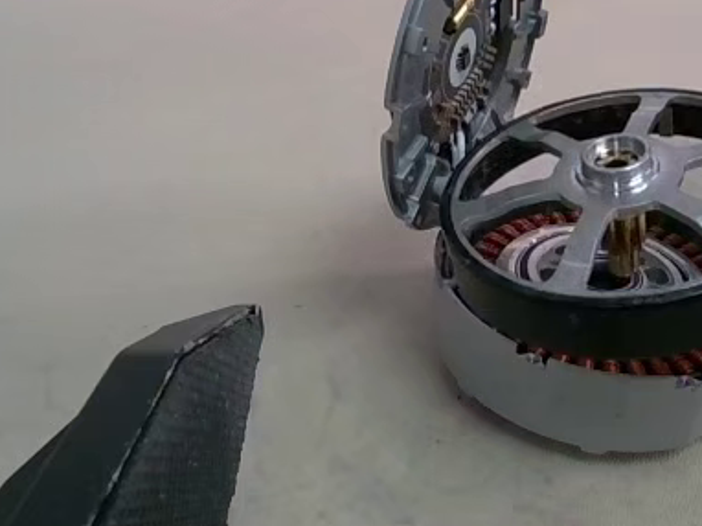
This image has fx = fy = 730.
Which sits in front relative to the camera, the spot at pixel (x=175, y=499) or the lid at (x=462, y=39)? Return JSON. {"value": "spot at pixel (x=175, y=499)"}
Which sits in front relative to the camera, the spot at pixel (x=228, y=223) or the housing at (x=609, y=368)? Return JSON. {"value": "housing at (x=609, y=368)"}
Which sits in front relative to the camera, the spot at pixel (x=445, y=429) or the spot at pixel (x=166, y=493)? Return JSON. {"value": "spot at pixel (x=166, y=493)"}
